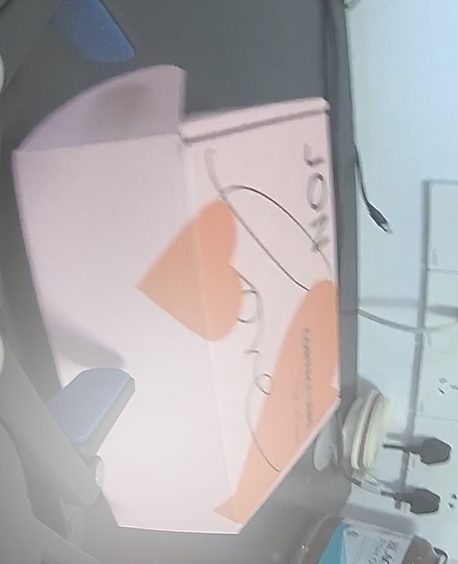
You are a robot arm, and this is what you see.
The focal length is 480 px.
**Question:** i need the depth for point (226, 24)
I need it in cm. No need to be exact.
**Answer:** 24

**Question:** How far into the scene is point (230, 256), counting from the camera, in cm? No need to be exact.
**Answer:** 16

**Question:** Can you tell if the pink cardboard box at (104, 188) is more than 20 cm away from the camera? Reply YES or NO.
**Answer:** NO

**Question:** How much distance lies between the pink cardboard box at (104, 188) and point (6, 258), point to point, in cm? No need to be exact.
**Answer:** 5

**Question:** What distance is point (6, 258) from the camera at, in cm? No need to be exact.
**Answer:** 16

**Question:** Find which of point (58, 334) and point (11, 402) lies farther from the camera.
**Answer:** point (58, 334)

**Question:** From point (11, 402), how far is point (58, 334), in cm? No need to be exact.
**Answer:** 10

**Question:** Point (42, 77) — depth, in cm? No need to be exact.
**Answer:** 15

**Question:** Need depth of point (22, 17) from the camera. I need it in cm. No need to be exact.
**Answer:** 6

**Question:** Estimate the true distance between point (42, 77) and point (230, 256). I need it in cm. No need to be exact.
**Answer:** 9

